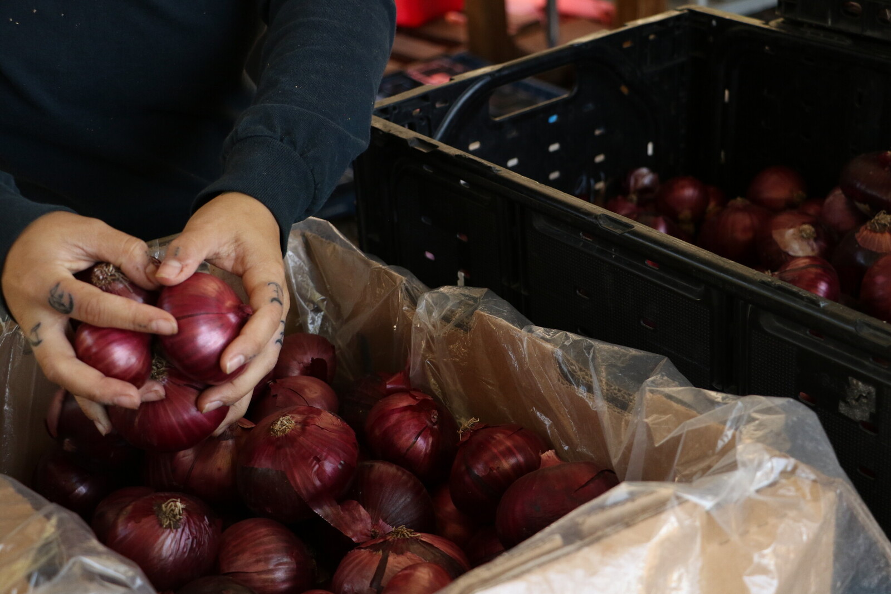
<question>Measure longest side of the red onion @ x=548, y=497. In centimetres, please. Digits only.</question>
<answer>8.0</answer>
